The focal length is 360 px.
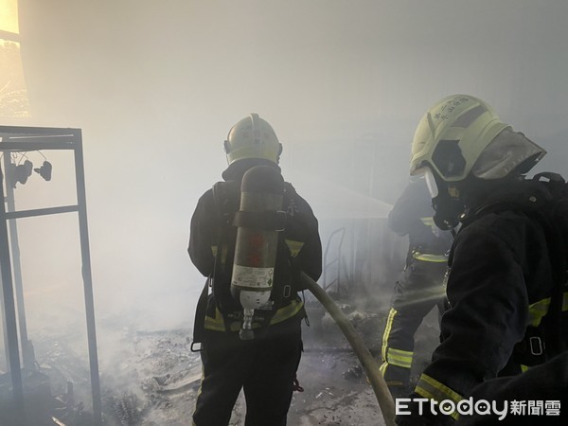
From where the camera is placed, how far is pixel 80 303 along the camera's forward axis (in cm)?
688

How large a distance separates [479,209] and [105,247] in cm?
819

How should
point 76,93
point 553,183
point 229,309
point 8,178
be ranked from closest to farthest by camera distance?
point 553,183
point 229,309
point 8,178
point 76,93

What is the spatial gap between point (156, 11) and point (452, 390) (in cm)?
732

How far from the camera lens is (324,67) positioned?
5863mm

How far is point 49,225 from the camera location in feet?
26.5

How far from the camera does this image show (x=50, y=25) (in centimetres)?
709

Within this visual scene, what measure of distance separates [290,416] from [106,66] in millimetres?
6872

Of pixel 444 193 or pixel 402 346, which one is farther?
pixel 402 346

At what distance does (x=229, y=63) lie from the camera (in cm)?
638

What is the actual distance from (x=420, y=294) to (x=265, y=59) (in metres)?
4.90

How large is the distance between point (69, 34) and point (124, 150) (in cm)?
243

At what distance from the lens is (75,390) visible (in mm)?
3885

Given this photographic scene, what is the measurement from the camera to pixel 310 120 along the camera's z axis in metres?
6.20

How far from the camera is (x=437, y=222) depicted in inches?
58.4

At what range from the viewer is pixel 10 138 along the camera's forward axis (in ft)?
11.1

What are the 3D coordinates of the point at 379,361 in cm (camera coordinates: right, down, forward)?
(107, 167, 403)

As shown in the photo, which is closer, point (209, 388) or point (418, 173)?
point (418, 173)

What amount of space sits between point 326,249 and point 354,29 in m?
3.47

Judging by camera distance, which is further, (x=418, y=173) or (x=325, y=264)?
(x=325, y=264)

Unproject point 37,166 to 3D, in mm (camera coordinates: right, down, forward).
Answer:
(-5413, -1029, 7863)

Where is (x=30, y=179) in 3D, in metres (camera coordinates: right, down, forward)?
(-5.50, -0.73, 7.79)

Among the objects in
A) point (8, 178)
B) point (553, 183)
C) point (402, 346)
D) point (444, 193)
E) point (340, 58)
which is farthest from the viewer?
point (340, 58)
